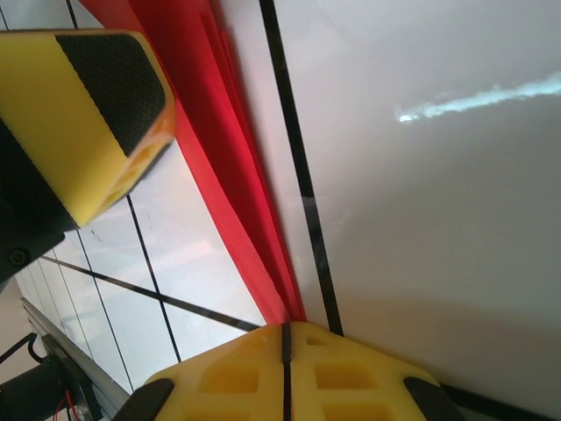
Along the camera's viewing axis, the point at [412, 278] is 64mm out.
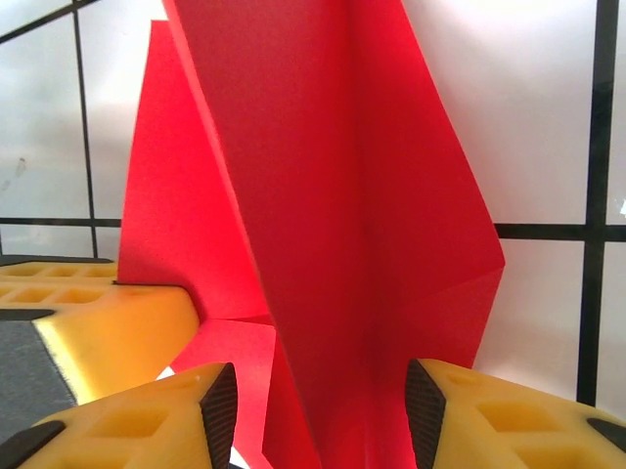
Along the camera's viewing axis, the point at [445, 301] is 105mm out.
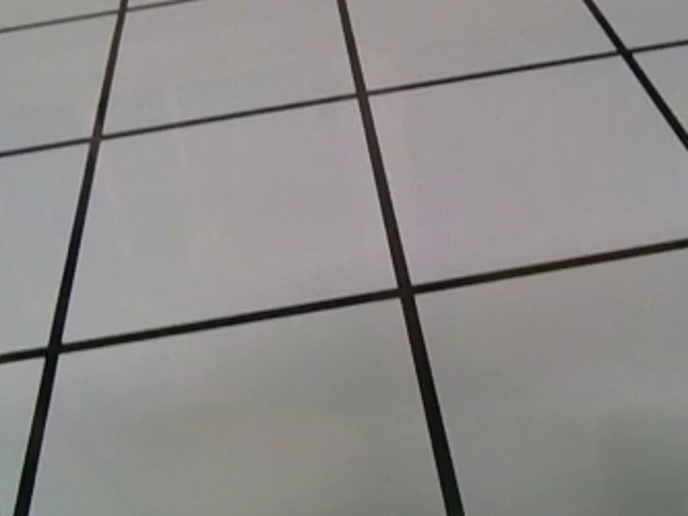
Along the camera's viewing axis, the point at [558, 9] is 330mm out.
